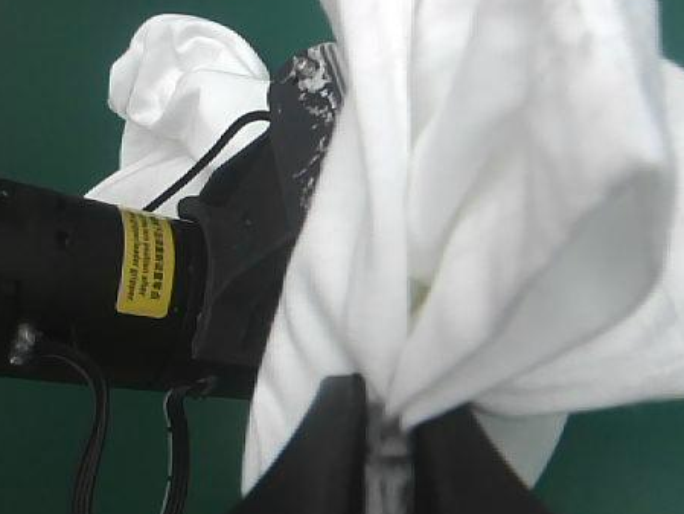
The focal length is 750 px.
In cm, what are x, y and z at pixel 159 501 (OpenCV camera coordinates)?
(-9.8, 13.2, 42.0)

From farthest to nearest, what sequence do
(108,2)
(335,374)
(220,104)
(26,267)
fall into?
(108,2) → (220,104) → (26,267) → (335,374)

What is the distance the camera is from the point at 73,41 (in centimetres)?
52.5

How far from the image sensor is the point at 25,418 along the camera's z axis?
48.9 centimetres

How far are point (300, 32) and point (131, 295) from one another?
224mm

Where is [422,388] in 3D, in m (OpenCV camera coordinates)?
(0.012, 0.019, 0.112)

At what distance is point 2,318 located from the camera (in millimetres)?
228

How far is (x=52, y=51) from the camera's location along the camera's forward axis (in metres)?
0.536

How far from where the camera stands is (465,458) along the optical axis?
0.302 feet

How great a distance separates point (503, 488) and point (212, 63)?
35.0 centimetres

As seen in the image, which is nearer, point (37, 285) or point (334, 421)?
point (334, 421)

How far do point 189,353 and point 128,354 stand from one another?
1.9 cm

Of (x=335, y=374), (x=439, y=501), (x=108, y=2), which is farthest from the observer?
(x=108, y=2)

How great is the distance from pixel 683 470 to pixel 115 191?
0.318m

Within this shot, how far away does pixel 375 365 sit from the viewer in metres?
0.108

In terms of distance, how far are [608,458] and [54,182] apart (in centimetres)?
38.7

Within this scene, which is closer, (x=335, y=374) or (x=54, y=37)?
(x=335, y=374)

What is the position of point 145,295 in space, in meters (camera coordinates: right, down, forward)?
(-0.062, 0.012, 0.244)

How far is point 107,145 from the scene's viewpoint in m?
0.489

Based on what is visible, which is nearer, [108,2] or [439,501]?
[439,501]

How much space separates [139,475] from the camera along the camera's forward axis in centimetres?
43.1

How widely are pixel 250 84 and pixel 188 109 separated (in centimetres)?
3.4

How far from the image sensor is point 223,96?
377mm
